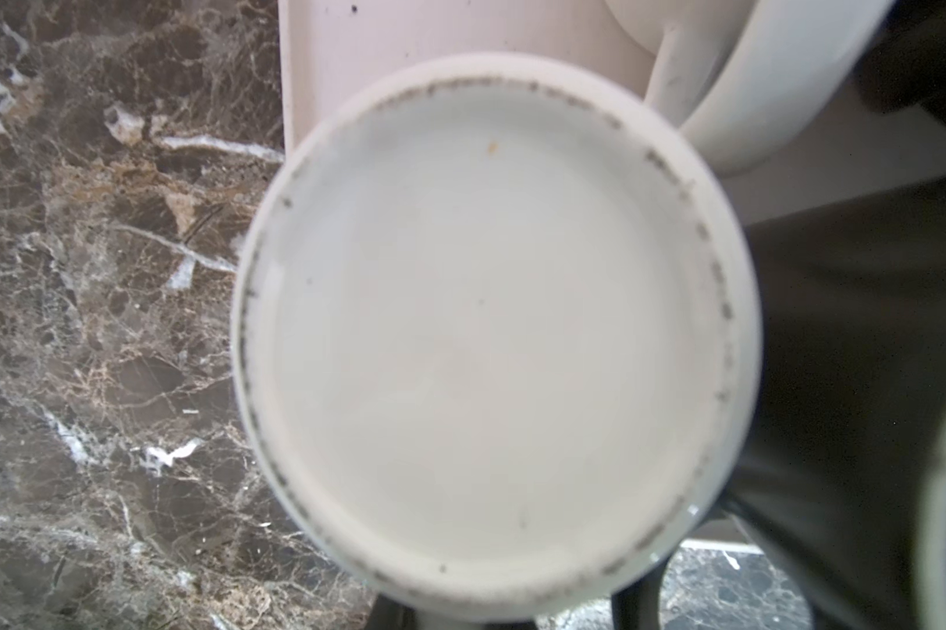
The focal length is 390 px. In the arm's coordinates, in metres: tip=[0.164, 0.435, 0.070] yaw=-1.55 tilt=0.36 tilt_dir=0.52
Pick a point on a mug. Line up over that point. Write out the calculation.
Mug: pixel (753, 61)
Spot straight below the gripper: (448, 568)
Offset right in the image: about 0.048 m
Offset up in the image: about 0.094 m
Image right, in the arm's axes = (cos(yaw), sin(yaw)) = (cos(-1.55), sin(-1.55)) = (0.021, -1.000)
Image up, in the arm's axes = (-sin(yaw), cos(yaw)) = (1.000, 0.021)
Move = offset right * image right + offset up * image up = 0.048 * (0.021, -1.000) + 0.094 * (1.000, 0.021) = (0.095, -0.046) m
Goal = tip + move = (0.164, 0.435) + (0.095, -0.046) = (0.259, 0.389) m
Distance to move = sqrt(0.095^2 + (-0.046)^2) = 0.106 m
Already lined up (within 0.02 m)? 0.106 >= 0.02, so no
